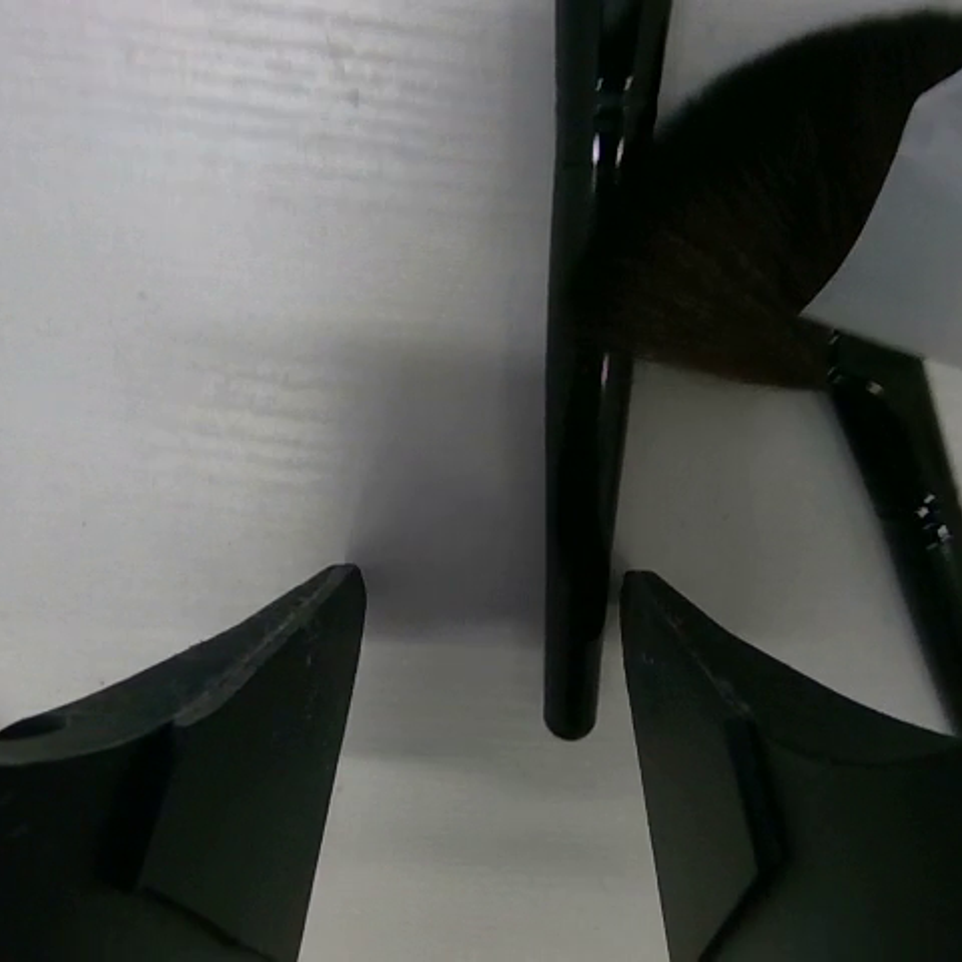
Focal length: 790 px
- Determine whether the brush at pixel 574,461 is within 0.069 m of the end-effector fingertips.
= Yes
